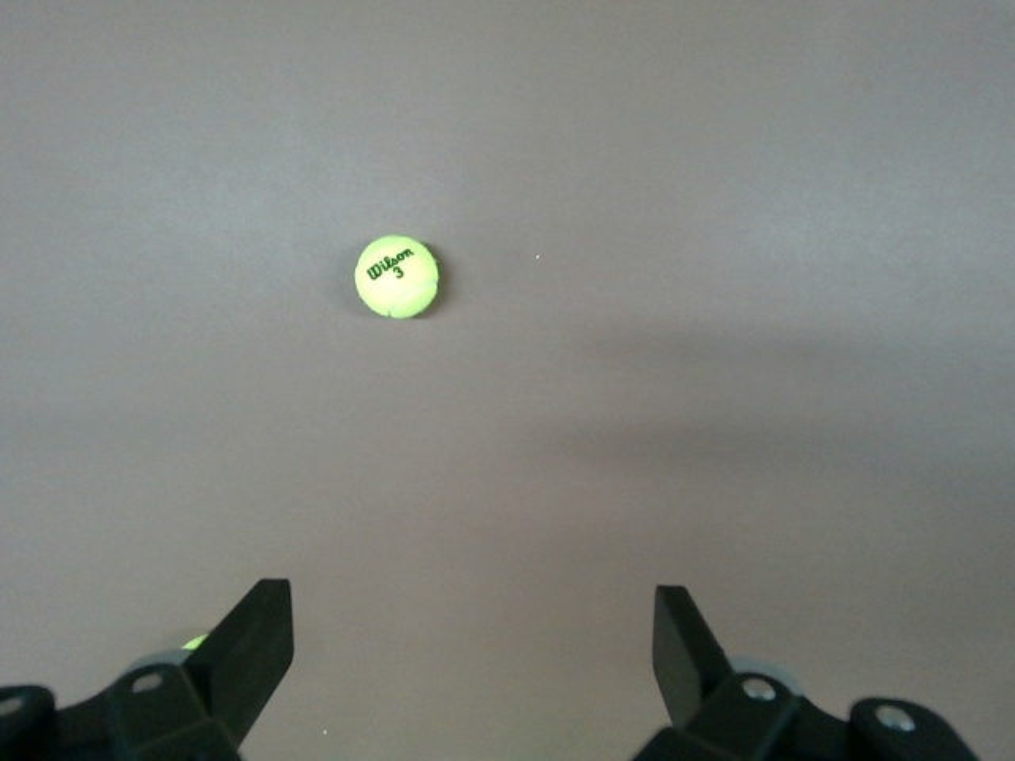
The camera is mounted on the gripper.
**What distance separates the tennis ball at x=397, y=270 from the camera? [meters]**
approximately 0.493 m

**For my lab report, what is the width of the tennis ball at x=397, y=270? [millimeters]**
approximately 67 mm

